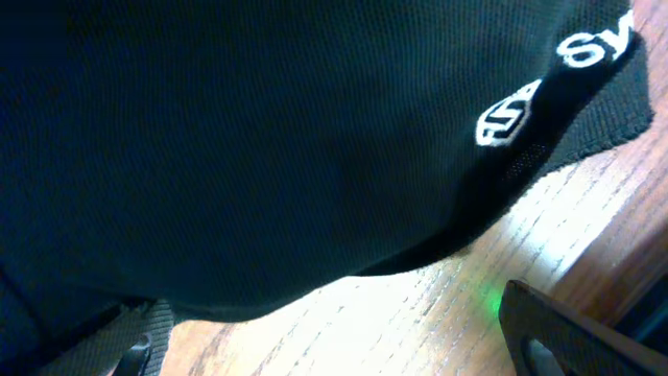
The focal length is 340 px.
In camera coordinates, the black garment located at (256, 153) has a depth of 8 cm.
To center on the black garment, the arm must translate left.
To line the gripper up with the black garment in its own frame, it must move 4 cm up.
